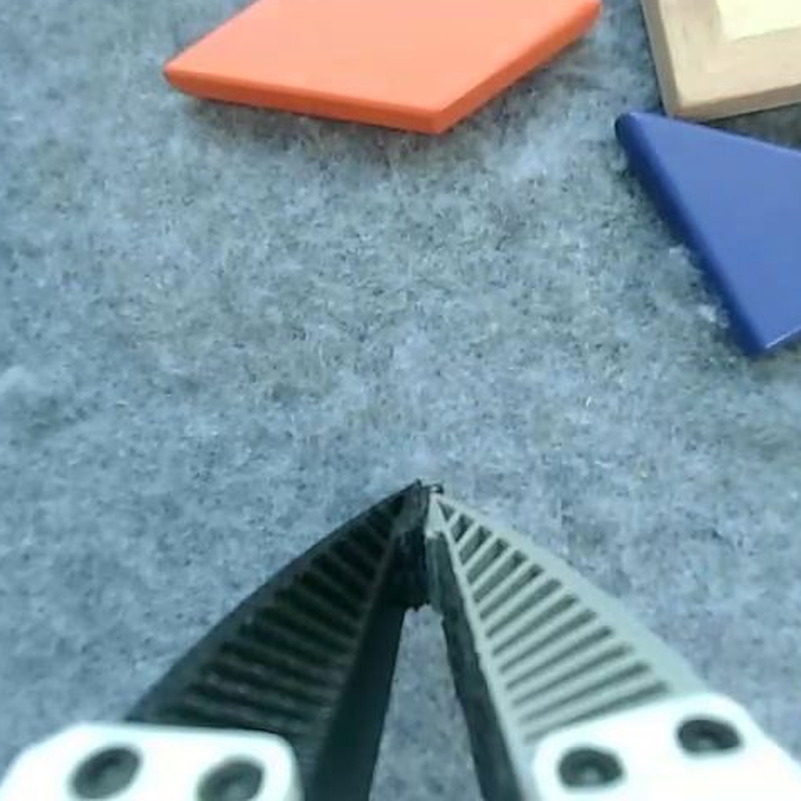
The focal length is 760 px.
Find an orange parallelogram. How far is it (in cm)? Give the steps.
Position in the image: (381, 54)
Opposite edges: (167, 63), (543, 63)
Apparent size = 543 - 167 = 376 px
True size ~ 6.3 cm
Distance from the camera = focal length * true size / apparent size = 760 * 6.3 / 376 = 12.7 cm
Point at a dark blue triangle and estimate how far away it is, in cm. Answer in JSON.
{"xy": [796, 223], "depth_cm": 12.0}
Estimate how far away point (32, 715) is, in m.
0.134
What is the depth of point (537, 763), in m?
0.071
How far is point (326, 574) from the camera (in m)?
0.105
